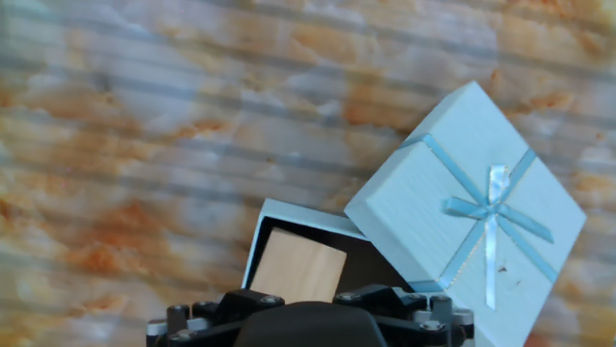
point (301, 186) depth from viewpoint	0.374 m
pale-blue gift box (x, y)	(257, 239)
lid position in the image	(470, 208)
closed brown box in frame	no
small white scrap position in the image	not in view
